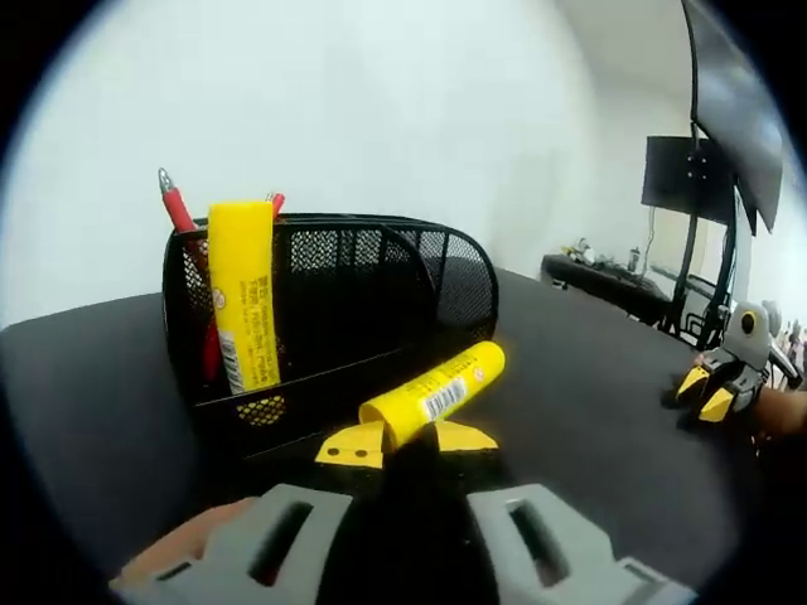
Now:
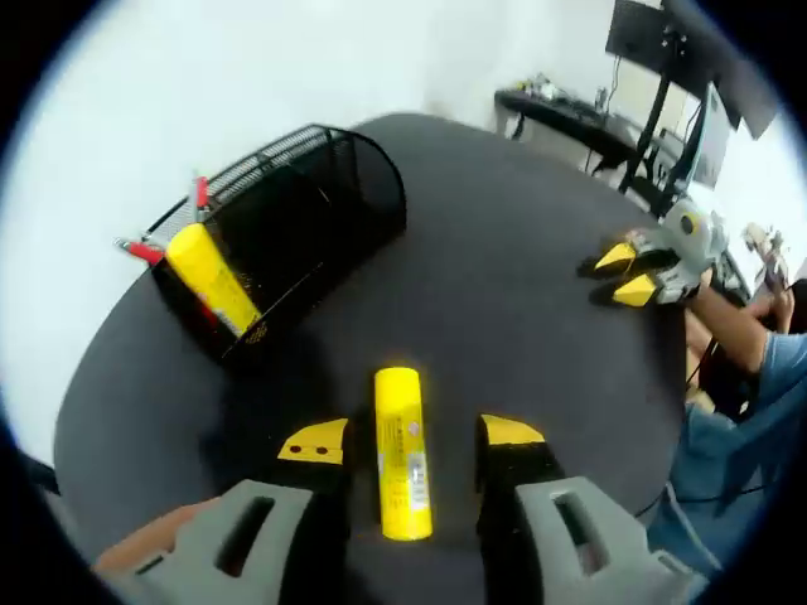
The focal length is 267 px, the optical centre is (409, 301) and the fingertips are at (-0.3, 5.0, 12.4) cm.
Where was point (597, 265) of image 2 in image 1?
[678, 392]
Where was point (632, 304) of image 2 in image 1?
[714, 420]
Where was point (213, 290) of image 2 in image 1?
[240, 296]
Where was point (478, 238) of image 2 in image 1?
[560, 368]
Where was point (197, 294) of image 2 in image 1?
[215, 290]
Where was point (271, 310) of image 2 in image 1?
[301, 382]
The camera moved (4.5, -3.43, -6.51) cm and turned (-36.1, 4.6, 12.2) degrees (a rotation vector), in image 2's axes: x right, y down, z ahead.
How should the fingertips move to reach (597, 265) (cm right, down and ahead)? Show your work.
In image 1: (678, 392)
Lens distortion: too large to triangulate
Depth by eye ≈ 23.0 cm
Right of the camera ≈ 19.8 cm
Down from the camera ≈ -3.9 cm
From the fingertips = (right, down, depth) − fingertips = (19.8, -3.9, 23.0) − (-0.3, 5.0, 12.4) = (20.1, -8.9, 10.6) cm
If I closed now, would that point be between the fingertips? no
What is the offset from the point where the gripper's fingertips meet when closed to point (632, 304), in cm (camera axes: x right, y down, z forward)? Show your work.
In image 1: (714, 420)
Lens distortion: too large to triangulate
Depth by eye ≈ 20.3 cm
Right of the camera ≈ 22.9 cm
Down from the camera ≈ 0.3 cm
From the fingertips = (right, down, depth) − fingertips = (22.9, 0.3, 20.3) − (-0.3, 5.0, 12.4) = (23.2, -4.7, 7.9) cm
If I closed now, would that point be between the fingertips? no
